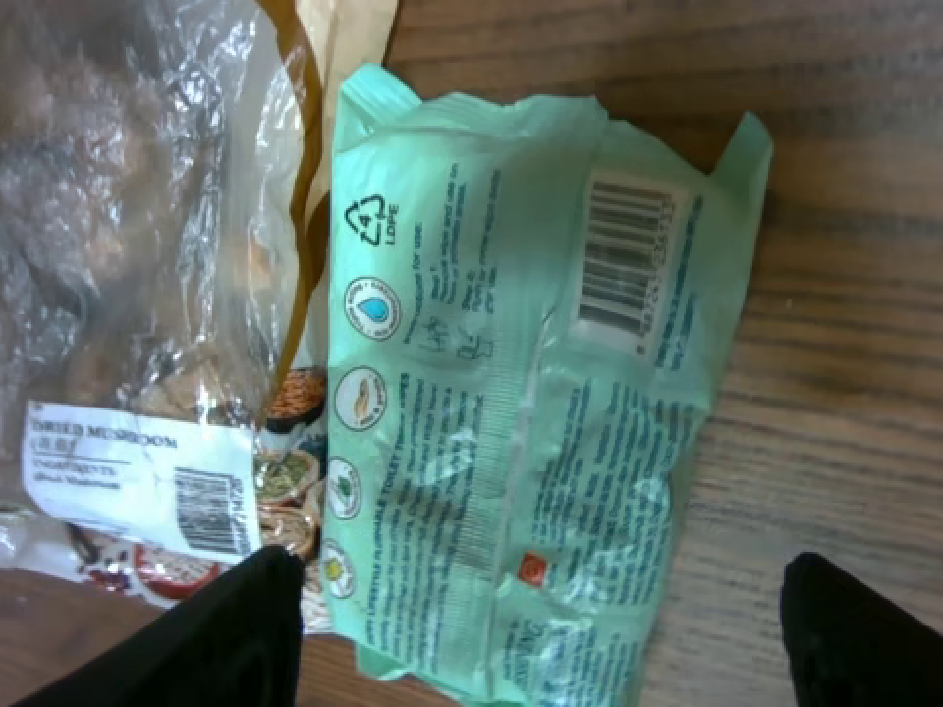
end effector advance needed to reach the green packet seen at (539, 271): 3.2 cm.
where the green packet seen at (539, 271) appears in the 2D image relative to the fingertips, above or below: Above.
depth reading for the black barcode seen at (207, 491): 13.8 cm.
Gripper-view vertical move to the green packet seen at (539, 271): Up.
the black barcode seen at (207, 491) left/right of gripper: Left.
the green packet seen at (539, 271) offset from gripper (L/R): Left 0.3 cm.
